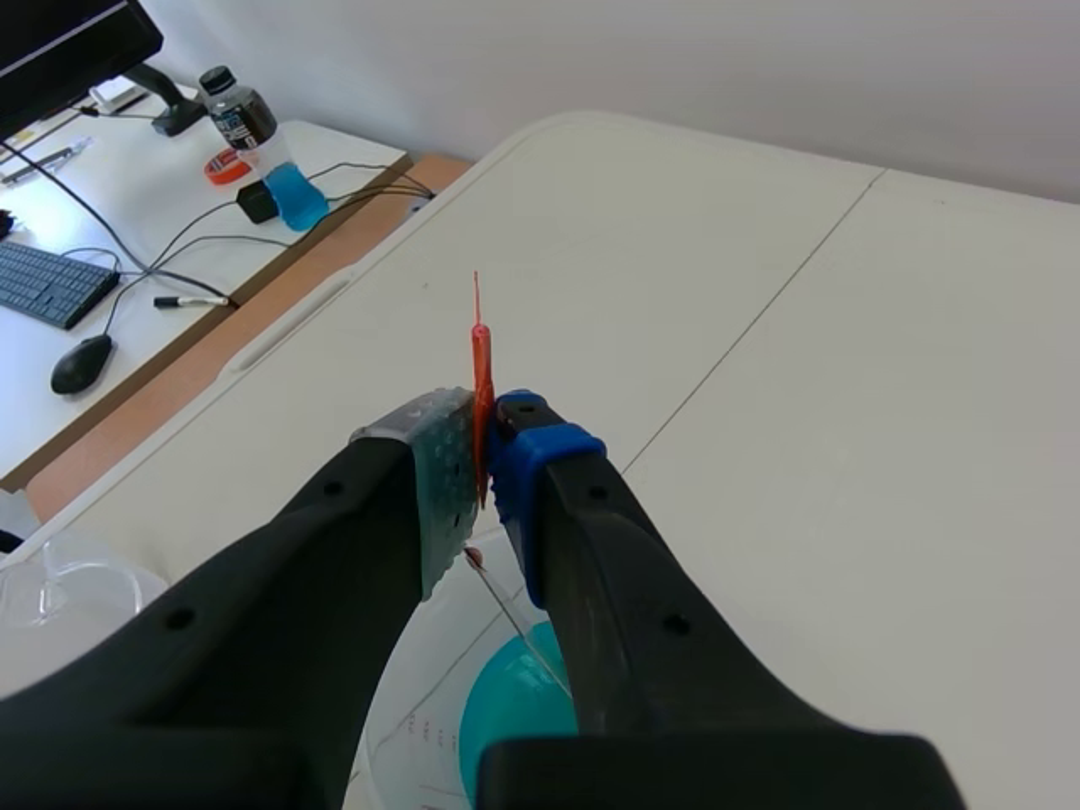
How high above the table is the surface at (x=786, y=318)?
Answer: 0.000 meters
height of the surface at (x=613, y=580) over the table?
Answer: 0.187 meters
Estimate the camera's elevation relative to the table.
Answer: 0.255 meters
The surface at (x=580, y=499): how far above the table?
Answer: 0.178 meters
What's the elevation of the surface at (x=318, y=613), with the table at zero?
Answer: 0.189 meters
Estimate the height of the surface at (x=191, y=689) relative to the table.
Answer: 0.206 meters
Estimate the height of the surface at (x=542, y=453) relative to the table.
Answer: 0.174 meters
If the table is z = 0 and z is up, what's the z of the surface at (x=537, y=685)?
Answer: 0.038 meters
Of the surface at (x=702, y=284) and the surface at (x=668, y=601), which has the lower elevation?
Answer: the surface at (x=702, y=284)
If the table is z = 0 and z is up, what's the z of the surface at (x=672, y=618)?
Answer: 0.188 meters
